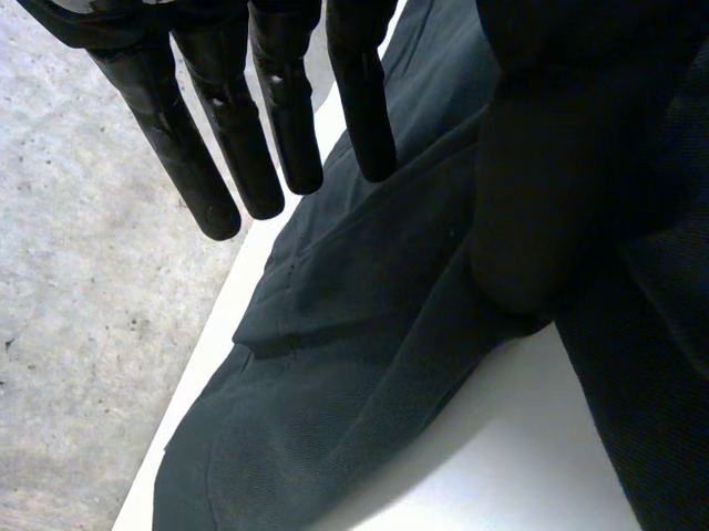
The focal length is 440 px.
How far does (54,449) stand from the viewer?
1.340 ft

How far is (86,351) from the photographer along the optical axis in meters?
0.466

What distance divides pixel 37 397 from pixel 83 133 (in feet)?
1.188

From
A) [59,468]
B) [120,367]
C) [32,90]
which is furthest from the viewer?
[32,90]

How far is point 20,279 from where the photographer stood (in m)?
0.459

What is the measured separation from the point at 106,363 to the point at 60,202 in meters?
0.211

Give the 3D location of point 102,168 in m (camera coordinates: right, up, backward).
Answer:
(-0.342, 0.136, -0.583)

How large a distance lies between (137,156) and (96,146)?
2.06 inches

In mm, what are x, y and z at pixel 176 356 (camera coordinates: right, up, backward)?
(-215, -106, -522)

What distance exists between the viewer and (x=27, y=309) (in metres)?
0.450

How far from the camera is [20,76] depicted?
574 millimetres

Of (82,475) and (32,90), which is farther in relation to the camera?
(32,90)

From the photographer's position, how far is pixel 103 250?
529 mm

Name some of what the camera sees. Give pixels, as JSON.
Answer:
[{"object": "shorts", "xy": [366, 333]}]

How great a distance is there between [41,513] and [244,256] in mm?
334

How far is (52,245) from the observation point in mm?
497

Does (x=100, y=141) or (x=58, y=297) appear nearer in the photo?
(x=58, y=297)

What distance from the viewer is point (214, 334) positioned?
1.552 ft
